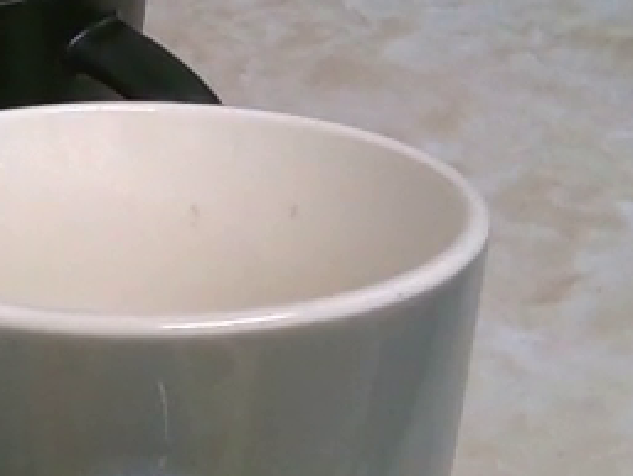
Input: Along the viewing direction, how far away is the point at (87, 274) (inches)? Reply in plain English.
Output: Depth: 5.8 in.
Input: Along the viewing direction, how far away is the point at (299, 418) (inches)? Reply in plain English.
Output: The point at (299, 418) sits about 3.7 in away.
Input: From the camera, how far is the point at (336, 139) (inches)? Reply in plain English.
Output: Depth: 5.6 in.
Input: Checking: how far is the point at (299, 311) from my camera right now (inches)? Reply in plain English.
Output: 3.5 in from the camera.
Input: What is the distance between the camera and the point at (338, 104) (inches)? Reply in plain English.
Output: 14.0 in from the camera.
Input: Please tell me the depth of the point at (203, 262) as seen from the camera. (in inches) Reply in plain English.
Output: Its depth is about 5.9 in.
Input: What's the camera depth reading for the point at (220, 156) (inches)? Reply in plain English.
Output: I'd say 5.9 in.
